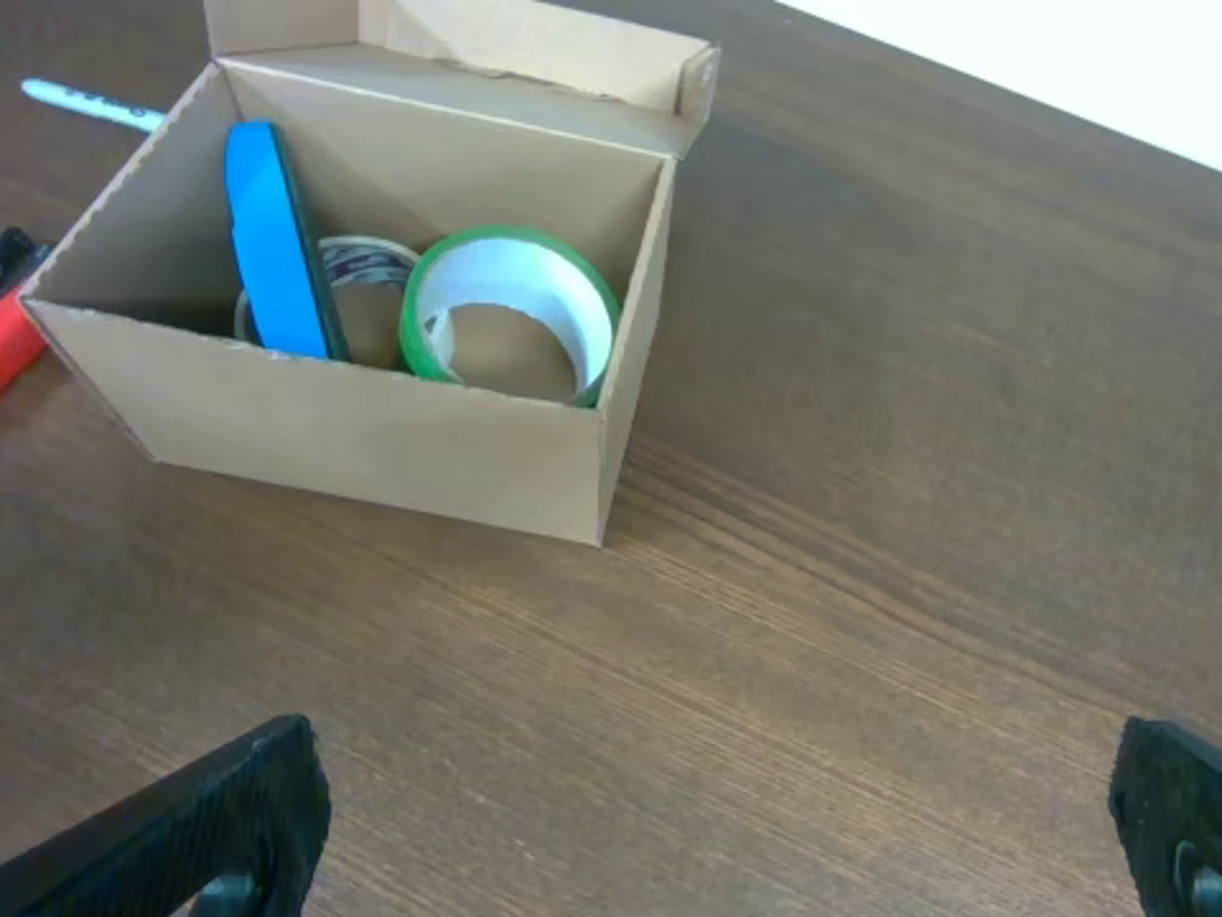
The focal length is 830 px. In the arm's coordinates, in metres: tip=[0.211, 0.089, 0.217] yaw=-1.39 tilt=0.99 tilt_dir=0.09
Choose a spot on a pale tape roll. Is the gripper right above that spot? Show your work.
Pale tape roll: at (497, 266)
Spot straight below the gripper: (627, 899)
Error right in the image ≈ -0.077 m
Error up in the image ≈ 0.238 m
Image right, in the arm's axes = (cos(yaw), sin(yaw)) = (cos(-1.39), sin(-1.39)) = (0.180, -0.984)
Image up, in the arm's axes = (-sin(yaw), cos(yaw)) = (0.984, 0.180)
Move = error right × image right + error up × image up = -0.077 × (0.180, -0.984) + 0.238 × (0.984, 0.180) = (0.220, 0.119) m
Goal = tip + move = (0.211, 0.089) + (0.220, 0.119) = (0.431, 0.208) m
Length of the move = √(0.220² + 0.119²) = 0.250 m
Lined up (within 0.02 m)? 0.250 ≥ 0.02, so no
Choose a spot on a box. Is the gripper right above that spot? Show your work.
Box: at (469, 113)
Spot straight below the gripper: (627, 899)
Error right in the image ≈ -0.091 m
Error up in the image ≈ 0.277 m
Image right, in the arm's axes = (cos(yaw), sin(yaw)) = (cos(-1.39), sin(-1.39)) = (0.180, -0.984)
Image up, in the arm's axes = (-sin(yaw), cos(yaw)) = (0.984, 0.180)
Move = error right × image right + error up × image up = -0.091 × (0.180, -0.984) + 0.277 × (0.984, 0.180) = (0.256, 0.139) m
Goal = tip + move = (0.211, 0.089) + (0.256, 0.139) = (0.467, 0.228) m
Length of the move = √(0.256² + 0.139²) = 0.291 m
Lined up (within 0.02 m)? 0.291 ≥ 0.02, so no
